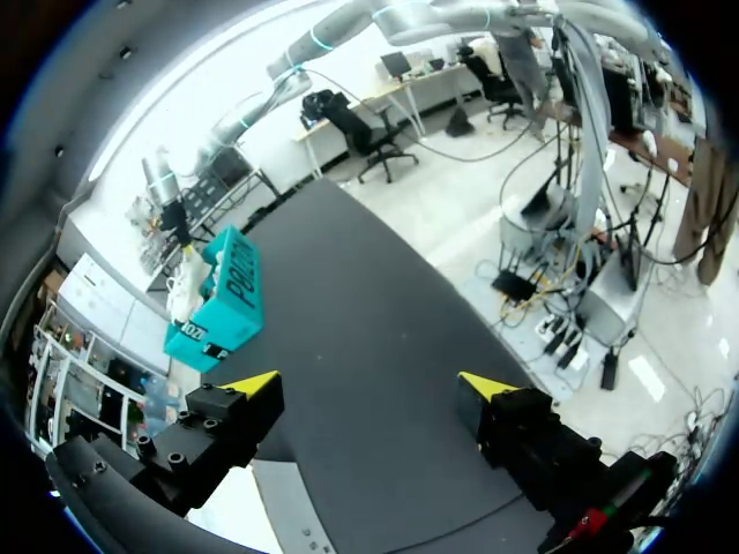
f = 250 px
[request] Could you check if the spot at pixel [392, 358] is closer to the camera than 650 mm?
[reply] Yep
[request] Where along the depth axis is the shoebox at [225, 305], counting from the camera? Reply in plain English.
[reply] The image puts the shoebox at [225, 305] at a depth of 480 mm.
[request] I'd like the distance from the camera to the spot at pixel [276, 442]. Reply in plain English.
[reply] The depth at the spot at pixel [276, 442] is 364 mm.
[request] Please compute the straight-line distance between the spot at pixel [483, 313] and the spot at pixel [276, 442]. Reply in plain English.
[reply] The spot at pixel [483, 313] and the spot at pixel [276, 442] are 966 mm apart.
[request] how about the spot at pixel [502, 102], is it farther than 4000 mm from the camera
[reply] Nope
